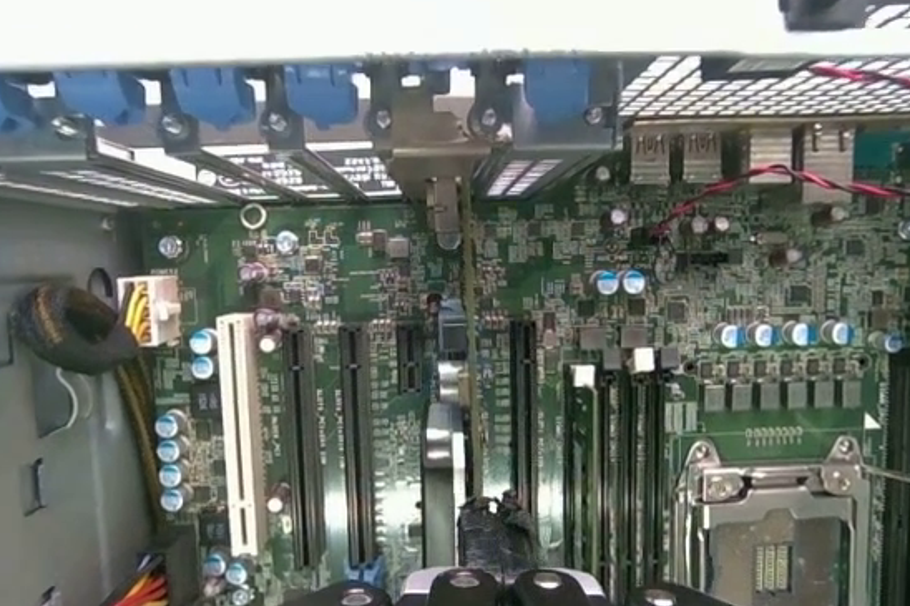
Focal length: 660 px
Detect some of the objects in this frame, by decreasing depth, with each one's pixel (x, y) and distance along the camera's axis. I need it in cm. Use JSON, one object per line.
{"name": "black memory slot", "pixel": [630, 505], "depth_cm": 24.6}
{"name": "blue plastic clip", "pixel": [374, 573], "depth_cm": 24.2}
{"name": "black memory slot", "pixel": [651, 407], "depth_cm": 24.1}
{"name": "black expansion slot", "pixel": [299, 410], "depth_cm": 23.9}
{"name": "black memory slot", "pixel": [523, 362], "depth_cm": 23.8}
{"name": "black expansion slot", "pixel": [409, 336], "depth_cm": 23.5}
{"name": "black memory slot", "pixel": [354, 342], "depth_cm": 23.5}
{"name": "white PCI slot", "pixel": [236, 341], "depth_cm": 22.6}
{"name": "white power connector", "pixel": [161, 312], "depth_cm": 21.7}
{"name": "black cable bundle", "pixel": [67, 327], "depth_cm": 17.7}
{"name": "blue plastic clip", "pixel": [557, 92], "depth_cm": 11.6}
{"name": "blue plastic clip", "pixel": [326, 95], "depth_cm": 11.5}
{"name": "blue plastic clip", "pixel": [223, 98], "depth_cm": 11.4}
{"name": "blue plastic clip", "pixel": [113, 98], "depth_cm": 11.4}

